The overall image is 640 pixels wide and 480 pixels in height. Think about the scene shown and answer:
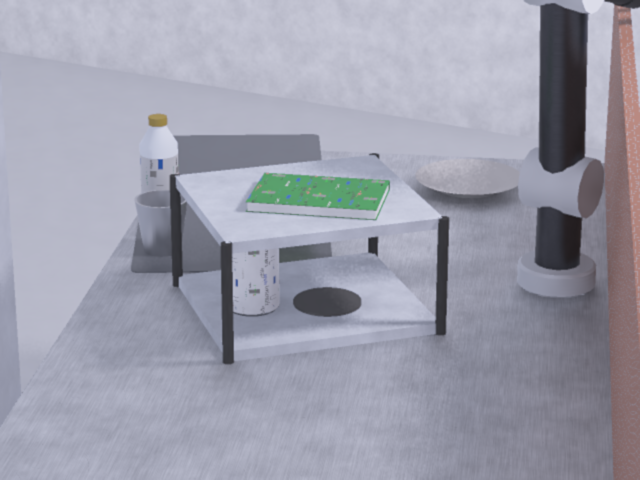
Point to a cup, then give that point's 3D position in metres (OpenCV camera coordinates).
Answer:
(157, 221), at (-0.241, -0.027, 2.729)

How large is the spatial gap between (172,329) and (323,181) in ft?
0.951

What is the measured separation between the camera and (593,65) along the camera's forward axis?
506.9cm

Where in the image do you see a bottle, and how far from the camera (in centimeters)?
(157, 155), 290.1 centimeters

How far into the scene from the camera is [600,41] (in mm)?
5037

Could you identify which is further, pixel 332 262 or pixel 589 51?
pixel 589 51

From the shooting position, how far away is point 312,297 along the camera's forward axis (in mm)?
2570

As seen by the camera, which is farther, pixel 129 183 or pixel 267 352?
pixel 129 183

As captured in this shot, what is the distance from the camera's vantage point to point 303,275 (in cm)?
265.6

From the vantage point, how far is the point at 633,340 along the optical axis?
1810mm

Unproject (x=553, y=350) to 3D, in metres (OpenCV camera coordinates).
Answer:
(0.311, 0.147, 2.453)

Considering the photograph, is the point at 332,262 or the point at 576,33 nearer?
the point at 576,33

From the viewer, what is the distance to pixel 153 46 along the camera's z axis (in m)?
5.771

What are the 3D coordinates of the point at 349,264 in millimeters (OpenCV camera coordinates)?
(43, 36, 2695)

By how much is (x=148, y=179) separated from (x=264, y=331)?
53.6 centimetres

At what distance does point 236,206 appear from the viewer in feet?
8.146

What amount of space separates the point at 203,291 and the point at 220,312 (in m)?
0.079

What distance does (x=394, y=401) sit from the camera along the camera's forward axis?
2310 millimetres

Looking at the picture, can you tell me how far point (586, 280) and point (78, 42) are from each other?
11.664ft
